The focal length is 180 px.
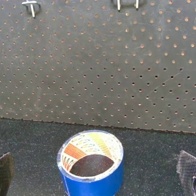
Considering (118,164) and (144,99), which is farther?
(144,99)

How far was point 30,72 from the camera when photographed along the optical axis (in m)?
0.357

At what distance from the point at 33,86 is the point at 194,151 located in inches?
12.63

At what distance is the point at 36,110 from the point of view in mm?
387

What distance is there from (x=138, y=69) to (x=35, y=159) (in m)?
0.232

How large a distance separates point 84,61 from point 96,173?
189 mm

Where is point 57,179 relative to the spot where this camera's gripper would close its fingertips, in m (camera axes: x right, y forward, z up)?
(-0.058, 0.163, -0.090)

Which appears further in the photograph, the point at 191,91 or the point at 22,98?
the point at 22,98

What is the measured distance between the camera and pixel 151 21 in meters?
0.276

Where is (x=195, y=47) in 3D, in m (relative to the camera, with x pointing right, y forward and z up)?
(0.150, 0.275, 0.077)

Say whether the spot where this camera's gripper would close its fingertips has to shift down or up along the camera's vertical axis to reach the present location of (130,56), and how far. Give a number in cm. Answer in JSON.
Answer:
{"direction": "up", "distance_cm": 10.1}

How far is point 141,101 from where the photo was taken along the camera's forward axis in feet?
1.065

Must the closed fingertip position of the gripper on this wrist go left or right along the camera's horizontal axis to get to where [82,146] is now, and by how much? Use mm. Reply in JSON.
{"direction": "left", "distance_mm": 23}

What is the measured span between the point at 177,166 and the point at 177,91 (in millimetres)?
122

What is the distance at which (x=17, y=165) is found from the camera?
0.953 feet

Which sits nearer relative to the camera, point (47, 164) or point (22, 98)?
point (47, 164)

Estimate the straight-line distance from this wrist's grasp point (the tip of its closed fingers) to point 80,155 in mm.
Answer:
191

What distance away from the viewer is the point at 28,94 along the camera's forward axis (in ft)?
1.236

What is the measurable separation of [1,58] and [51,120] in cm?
16.3

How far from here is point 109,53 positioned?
30.8cm

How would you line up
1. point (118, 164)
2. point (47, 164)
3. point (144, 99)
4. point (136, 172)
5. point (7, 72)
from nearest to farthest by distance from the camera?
1. point (118, 164)
2. point (136, 172)
3. point (47, 164)
4. point (144, 99)
5. point (7, 72)

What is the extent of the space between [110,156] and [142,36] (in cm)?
19.9

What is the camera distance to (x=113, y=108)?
1.125 feet

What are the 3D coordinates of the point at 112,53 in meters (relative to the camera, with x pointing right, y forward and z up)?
(0.025, 0.307, 0.076)

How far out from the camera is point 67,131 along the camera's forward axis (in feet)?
1.162

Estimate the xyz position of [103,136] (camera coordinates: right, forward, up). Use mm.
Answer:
(8, 269, -58)

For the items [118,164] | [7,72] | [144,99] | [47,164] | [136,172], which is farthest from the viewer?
[7,72]
